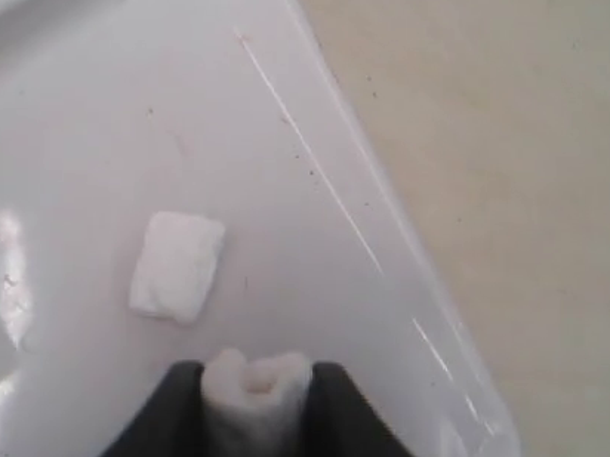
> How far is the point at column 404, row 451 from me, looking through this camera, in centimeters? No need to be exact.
That's 9 centimeters.
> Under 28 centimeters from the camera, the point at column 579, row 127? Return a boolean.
false
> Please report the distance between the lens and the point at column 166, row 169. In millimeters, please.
Its depth is about 189 millimeters.
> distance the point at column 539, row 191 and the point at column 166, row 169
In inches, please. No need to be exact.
About 8 inches.
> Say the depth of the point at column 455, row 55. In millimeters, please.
Maybe 288 millimeters.
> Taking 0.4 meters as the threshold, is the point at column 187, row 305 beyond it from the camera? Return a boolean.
false
